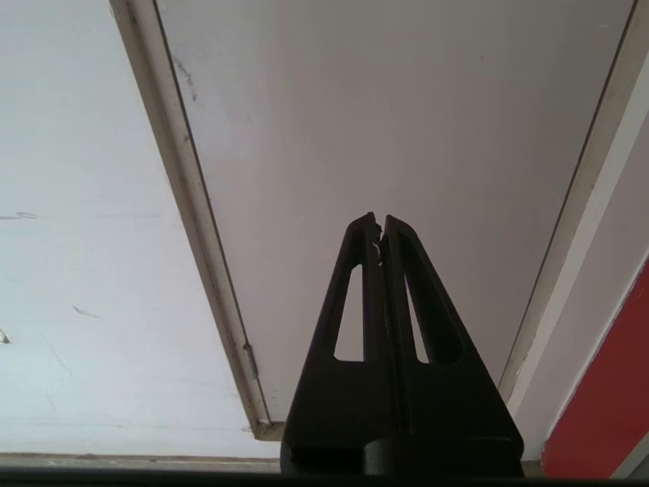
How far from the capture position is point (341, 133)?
1.772ft

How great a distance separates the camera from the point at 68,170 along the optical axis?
22.20 inches

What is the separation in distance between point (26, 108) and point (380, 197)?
434mm

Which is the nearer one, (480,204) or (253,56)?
(253,56)

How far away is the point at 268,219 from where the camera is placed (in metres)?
0.630

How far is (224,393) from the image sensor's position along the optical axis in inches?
34.37

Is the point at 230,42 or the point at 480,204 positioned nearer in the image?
the point at 230,42

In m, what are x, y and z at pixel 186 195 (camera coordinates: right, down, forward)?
(-0.187, -0.065, 0.606)

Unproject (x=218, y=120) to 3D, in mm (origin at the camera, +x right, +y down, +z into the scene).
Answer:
(-129, -149, 541)

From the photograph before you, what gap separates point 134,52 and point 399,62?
287 millimetres

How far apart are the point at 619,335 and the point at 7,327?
39.60 inches

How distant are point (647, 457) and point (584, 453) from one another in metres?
0.174

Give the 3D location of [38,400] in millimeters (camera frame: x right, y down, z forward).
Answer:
(-599, 330, 932)

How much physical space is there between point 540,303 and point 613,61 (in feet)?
1.242

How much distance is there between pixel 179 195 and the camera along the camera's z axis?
588 millimetres

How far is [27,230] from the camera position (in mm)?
632

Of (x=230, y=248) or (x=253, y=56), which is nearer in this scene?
(x=253, y=56)

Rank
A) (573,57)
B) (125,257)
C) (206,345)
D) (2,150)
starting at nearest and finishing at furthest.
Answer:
(573,57) → (2,150) → (125,257) → (206,345)

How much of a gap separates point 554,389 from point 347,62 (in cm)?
68.7

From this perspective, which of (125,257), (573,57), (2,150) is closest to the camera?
(573,57)

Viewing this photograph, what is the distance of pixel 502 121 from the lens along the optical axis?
1.697 feet

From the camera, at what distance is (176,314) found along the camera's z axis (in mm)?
726

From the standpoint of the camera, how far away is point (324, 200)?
603mm
